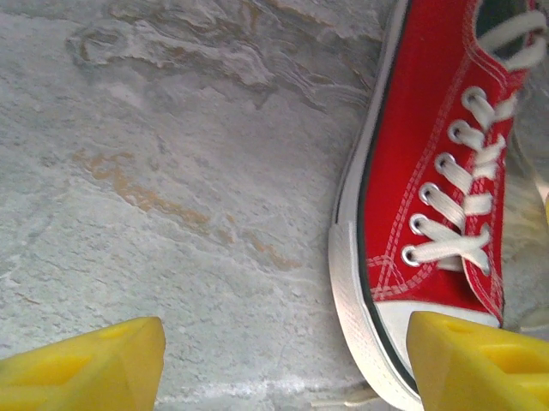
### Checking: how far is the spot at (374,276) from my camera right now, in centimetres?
The camera is 15.4 cm from the spot at (374,276).

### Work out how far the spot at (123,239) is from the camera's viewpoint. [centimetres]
16.3 cm or so.

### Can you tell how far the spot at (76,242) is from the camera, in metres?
About 0.158 m.

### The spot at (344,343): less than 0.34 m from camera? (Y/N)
Y

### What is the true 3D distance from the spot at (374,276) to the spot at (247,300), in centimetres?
I'd say 6.5 cm.

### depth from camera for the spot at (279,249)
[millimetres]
Around 181 mm.

